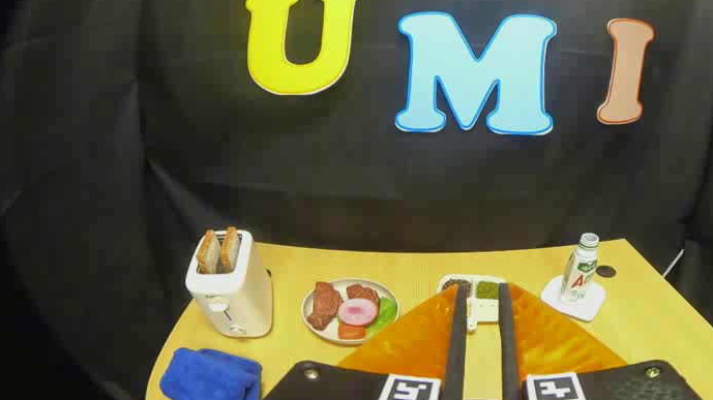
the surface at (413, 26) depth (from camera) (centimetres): 61.4
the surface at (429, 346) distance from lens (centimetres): 10.2
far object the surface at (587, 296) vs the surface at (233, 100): surface at (233, 100)
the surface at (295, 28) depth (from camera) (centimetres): 66.2
